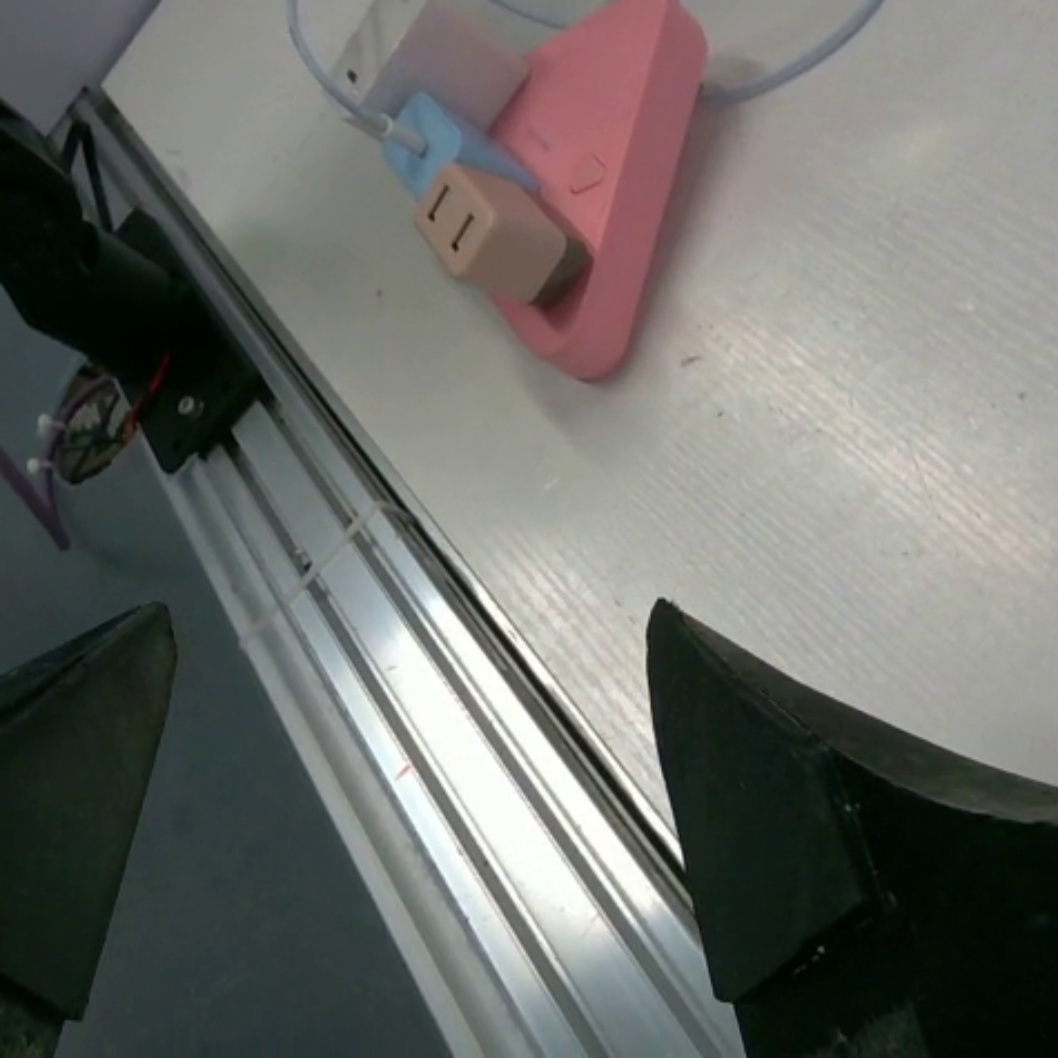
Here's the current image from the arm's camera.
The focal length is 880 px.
Is the beige plug too wide to be grasped by fingers that can open only to 130 mm? True or false? false
Which 3D move takes the pink charger at (600,116) to the beige plug at (495,239), stated as camera left/right, up/down and forward/back distances? I need it in millimeters. Count right and up and forward as positive. [-39, -55, -36]
